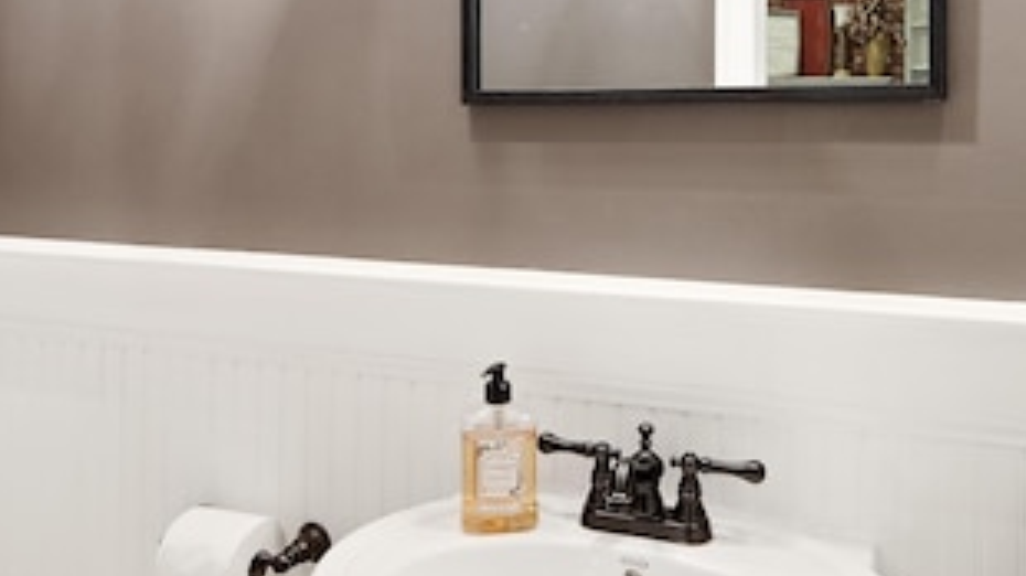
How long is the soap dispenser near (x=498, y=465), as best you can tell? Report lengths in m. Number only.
0.16

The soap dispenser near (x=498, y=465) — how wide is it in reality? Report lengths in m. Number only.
0.07

